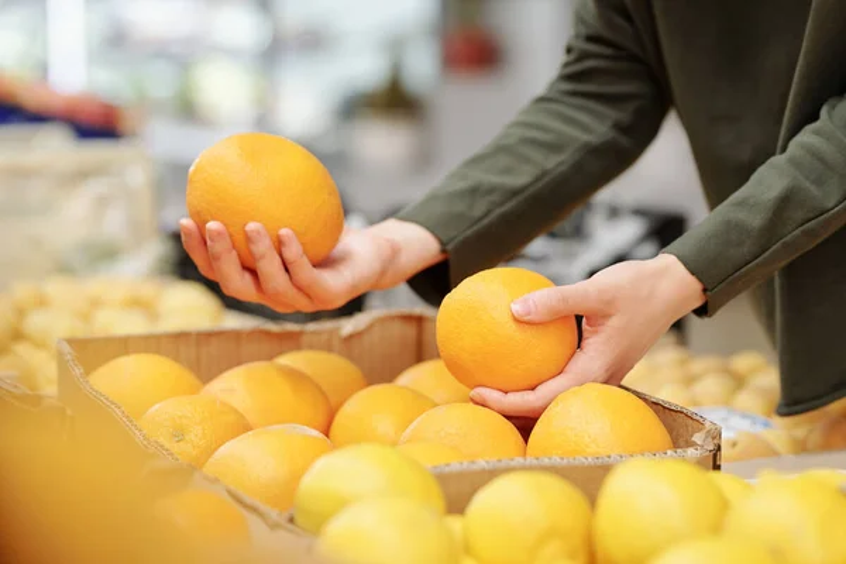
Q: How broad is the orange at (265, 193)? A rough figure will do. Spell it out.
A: three inches
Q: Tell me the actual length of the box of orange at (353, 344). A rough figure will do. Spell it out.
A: twenty inches
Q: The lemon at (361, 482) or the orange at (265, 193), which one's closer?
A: the lemon
